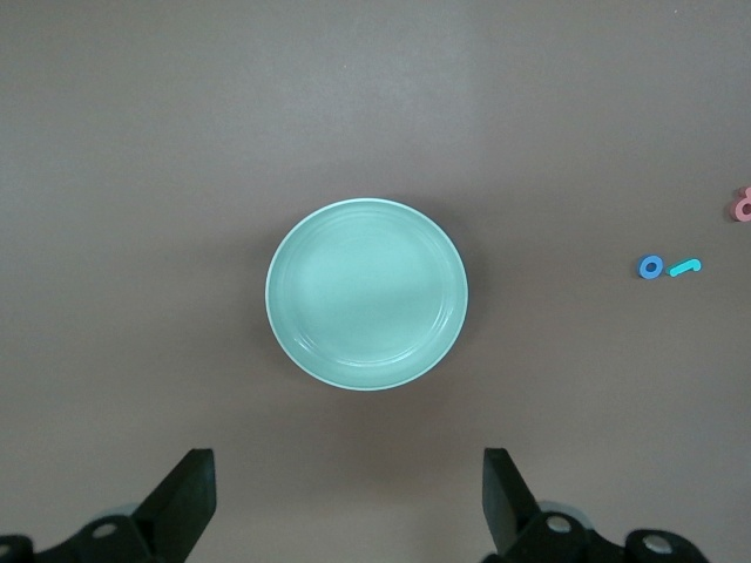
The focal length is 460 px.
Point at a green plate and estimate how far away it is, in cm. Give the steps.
Location: (366, 282)
Endpoints: (266, 294), (467, 294)
Size in the image = 467 − 266 = 201 px
Actual size ≈ 19.8 cm
Distance = focal length × actual size / size in the image = 460 × 19.8 / 201 = 45.3 cm
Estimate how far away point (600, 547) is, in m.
0.102
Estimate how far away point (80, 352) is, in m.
0.477
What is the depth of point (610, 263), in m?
0.472
